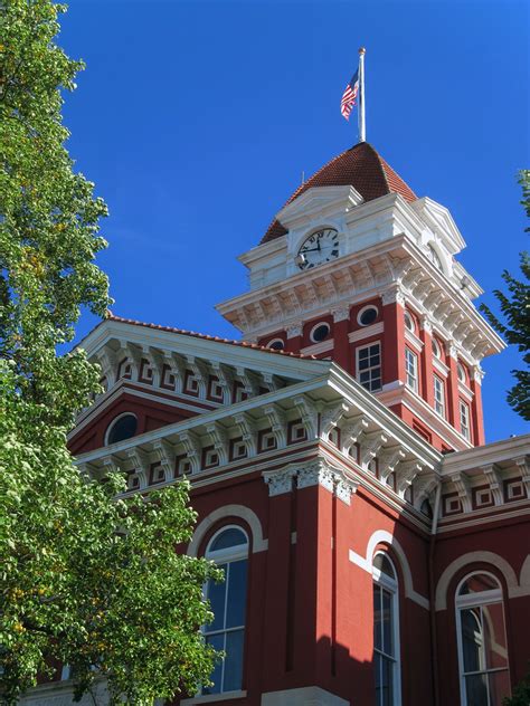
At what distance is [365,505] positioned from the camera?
19.8 m

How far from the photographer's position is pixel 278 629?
57.2 ft

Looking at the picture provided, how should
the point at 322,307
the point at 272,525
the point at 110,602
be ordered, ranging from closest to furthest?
1. the point at 110,602
2. the point at 272,525
3. the point at 322,307

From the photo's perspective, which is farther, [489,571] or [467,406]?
[467,406]

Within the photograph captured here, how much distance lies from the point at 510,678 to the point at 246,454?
6.74 metres

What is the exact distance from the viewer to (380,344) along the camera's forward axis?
28.2 metres

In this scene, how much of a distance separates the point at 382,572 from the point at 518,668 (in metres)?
3.13

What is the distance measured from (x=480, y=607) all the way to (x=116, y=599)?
971 centimetres

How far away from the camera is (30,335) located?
544 inches

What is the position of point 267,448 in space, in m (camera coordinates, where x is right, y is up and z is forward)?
(0.06, -1.92, 19.83)

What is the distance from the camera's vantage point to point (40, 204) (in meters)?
14.7

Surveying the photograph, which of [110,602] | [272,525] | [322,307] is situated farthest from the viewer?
[322,307]

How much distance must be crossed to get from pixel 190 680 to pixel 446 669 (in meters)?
7.74

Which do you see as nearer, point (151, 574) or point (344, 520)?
point (151, 574)

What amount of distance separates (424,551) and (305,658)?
5.55 metres

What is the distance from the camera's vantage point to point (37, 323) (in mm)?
14102

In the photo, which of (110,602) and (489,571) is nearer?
(110,602)

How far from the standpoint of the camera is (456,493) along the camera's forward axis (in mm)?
21750

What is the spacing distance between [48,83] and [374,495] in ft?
33.7

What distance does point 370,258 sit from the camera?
96.2 feet

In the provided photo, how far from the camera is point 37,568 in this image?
1222cm

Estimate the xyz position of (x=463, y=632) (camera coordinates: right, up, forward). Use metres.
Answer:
(4.11, -5.79, 20.44)

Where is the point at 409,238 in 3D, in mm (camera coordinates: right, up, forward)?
(4329, 3426, 29531)
